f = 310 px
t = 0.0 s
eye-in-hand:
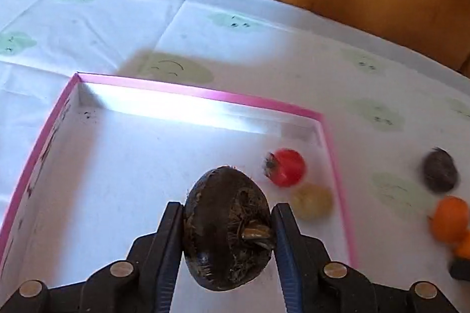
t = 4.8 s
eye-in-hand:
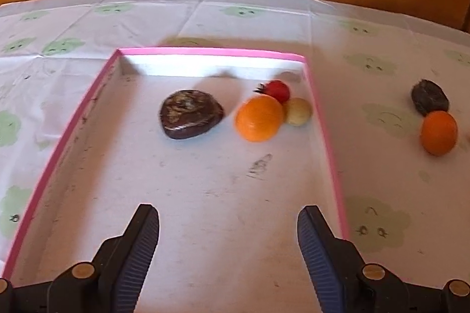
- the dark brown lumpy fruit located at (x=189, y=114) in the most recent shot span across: 4.8 cm
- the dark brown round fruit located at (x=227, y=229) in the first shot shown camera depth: 10.7 cm
